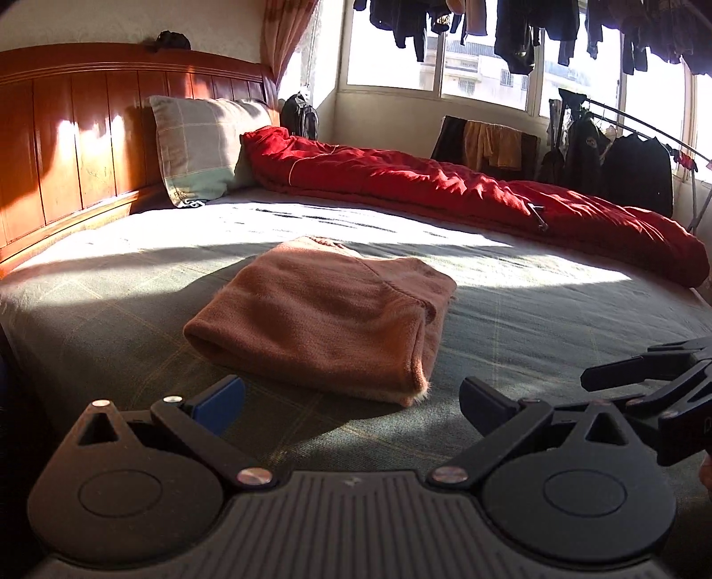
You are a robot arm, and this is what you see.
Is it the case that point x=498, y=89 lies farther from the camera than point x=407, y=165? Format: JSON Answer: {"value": true}
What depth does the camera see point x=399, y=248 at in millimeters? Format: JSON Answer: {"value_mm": 647}
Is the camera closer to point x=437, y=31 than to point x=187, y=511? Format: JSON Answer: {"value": false}
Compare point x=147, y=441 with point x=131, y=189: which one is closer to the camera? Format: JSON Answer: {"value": "point x=147, y=441"}
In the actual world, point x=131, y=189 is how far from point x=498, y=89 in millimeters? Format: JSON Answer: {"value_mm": 2533}
